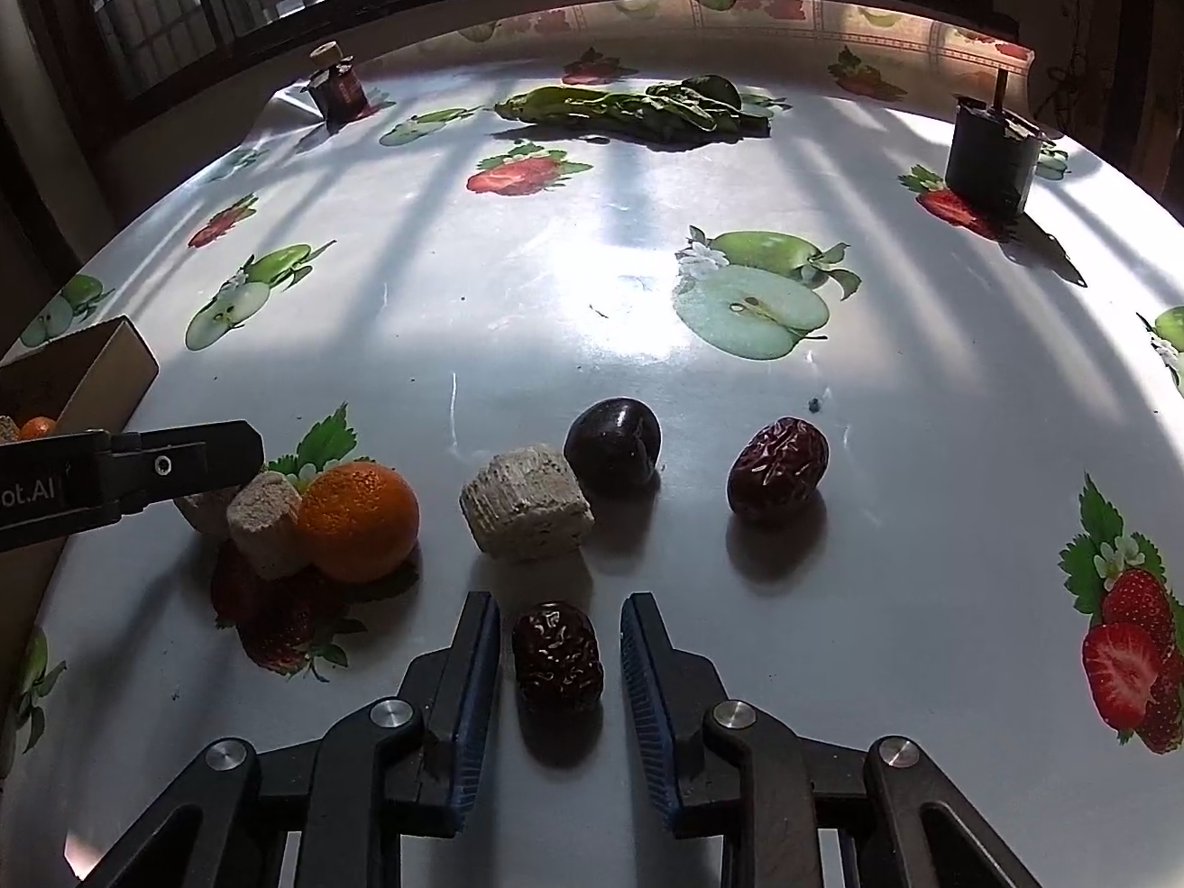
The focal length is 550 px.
If the box drawn around the dark wrinkled date is expanded until it covers the held cube near [264, 531] too, which vertical edge of the box stays where it was, the left or right one?
[a] left
[b] right
b
From the camera's view, which of the two is not the leftmost: the dark wrinkled date or the held cube near [264, 531]?
[a] the held cube
[b] the dark wrinkled date
b
